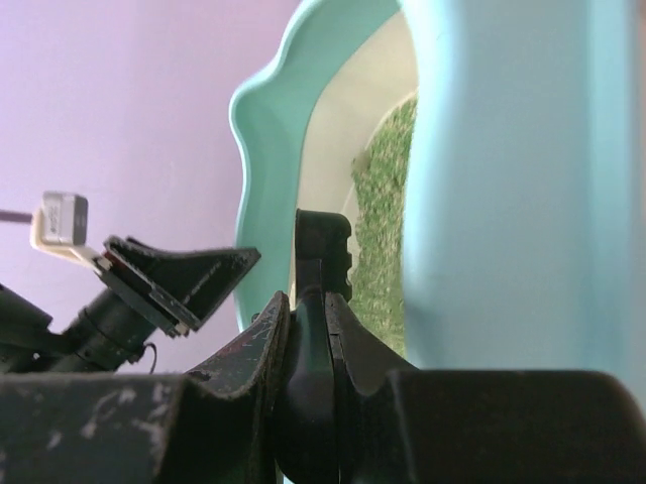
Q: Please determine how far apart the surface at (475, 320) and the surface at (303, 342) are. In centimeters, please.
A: 6.6
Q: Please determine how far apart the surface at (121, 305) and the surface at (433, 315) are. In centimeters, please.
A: 27.5
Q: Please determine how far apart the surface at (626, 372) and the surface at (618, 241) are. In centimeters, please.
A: 4.5
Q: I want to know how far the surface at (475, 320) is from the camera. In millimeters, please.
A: 135
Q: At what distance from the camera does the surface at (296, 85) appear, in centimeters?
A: 36.4
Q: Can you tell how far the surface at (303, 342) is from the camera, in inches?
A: 4.0
